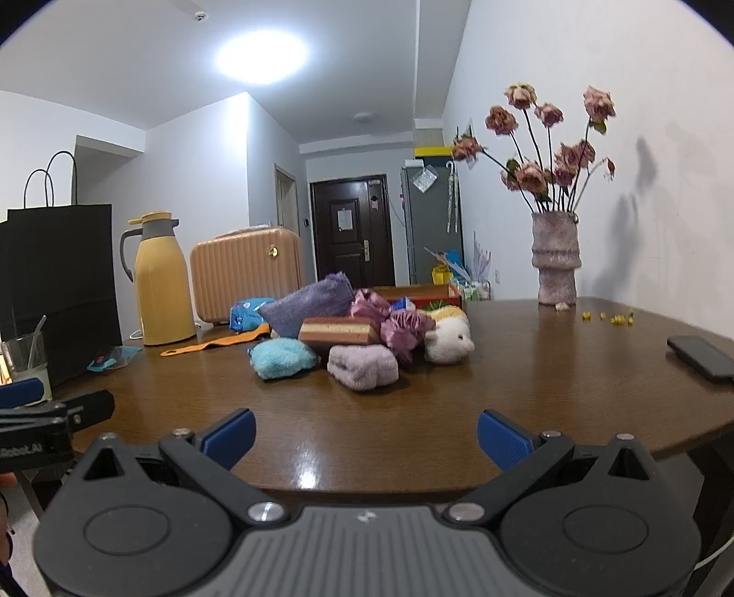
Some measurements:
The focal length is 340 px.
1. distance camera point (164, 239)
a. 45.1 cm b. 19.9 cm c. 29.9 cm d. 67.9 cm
d
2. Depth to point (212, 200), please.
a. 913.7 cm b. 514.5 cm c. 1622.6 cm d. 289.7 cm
d
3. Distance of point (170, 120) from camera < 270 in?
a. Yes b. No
a
